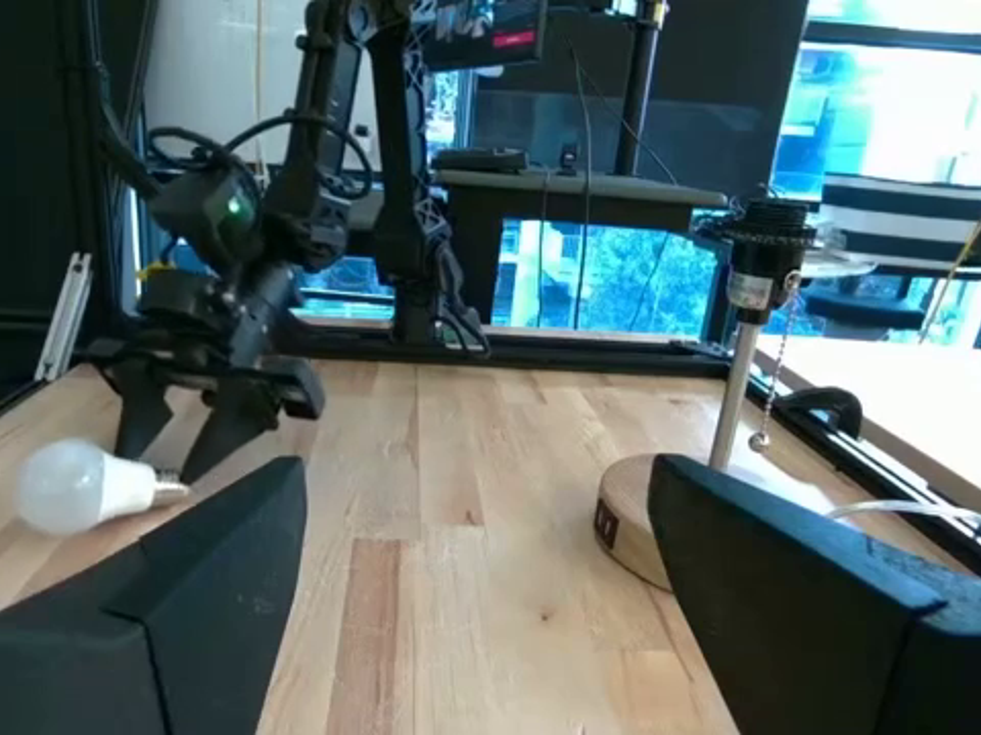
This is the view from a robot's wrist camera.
Which way should you move, and how far in each direction, so you point directly at the white lightbulb? [cm] Use a full sentence. Centering the claw on the white lightbulb means moving it 20.7 cm left and 14.3 cm down.
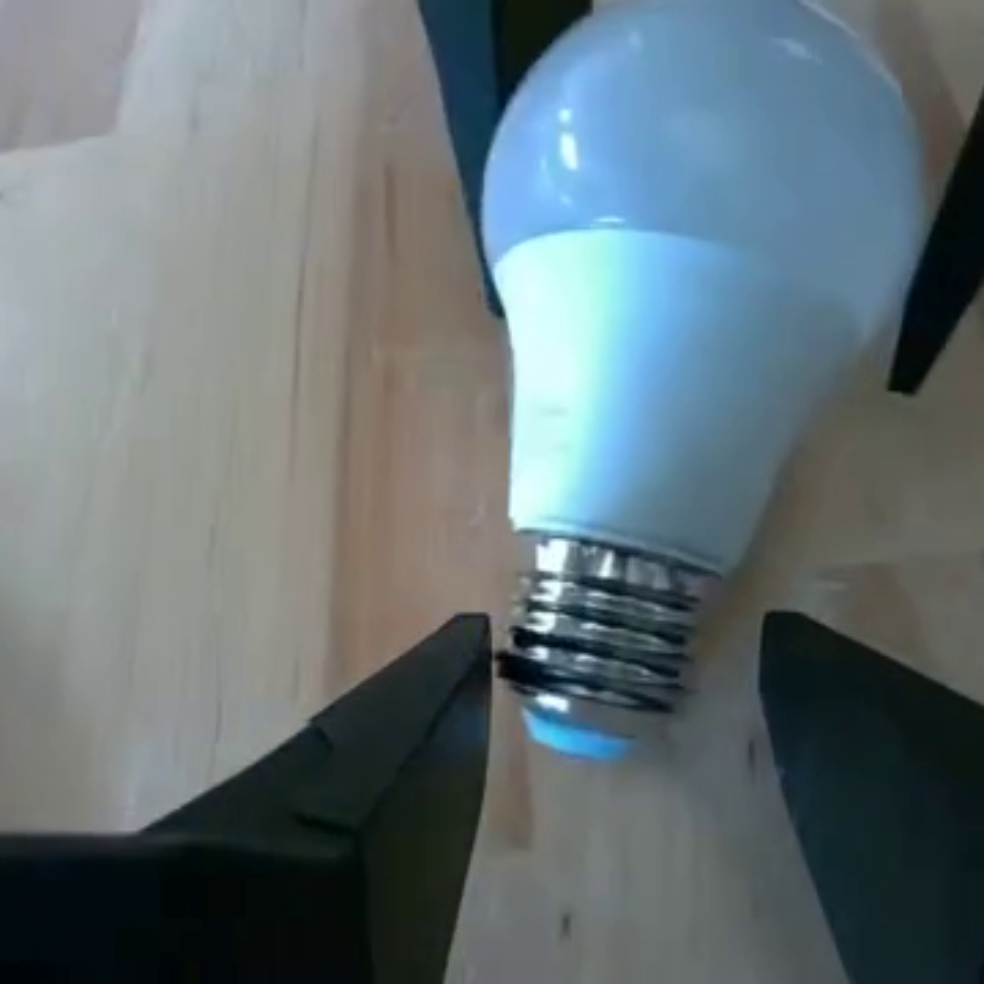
Which way should you move, and how far in each direction, so you point directly at the lightbulb? [cm] Use a full sentence. Centering the claw on the lightbulb means moving it 0.6 cm right and 5.7 cm up.
